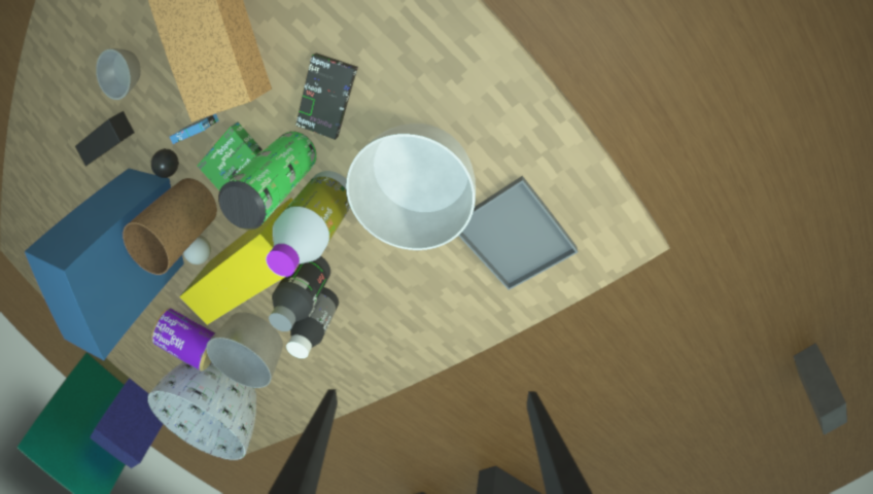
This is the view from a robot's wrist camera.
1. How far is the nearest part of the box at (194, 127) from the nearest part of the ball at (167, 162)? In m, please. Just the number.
0.029
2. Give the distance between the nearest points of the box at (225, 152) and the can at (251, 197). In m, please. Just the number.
0.020
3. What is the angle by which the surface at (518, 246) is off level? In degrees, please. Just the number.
0
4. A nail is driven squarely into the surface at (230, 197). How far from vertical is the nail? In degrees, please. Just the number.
0
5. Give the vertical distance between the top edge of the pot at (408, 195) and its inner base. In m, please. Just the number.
0.059
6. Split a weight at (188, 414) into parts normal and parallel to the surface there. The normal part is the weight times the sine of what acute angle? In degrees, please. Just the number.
12
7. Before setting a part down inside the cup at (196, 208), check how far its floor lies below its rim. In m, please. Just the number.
0.113
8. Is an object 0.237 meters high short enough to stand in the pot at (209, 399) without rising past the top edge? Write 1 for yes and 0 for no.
0
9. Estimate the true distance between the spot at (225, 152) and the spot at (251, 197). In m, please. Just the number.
0.157
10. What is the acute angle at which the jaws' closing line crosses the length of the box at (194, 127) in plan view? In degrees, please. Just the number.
17
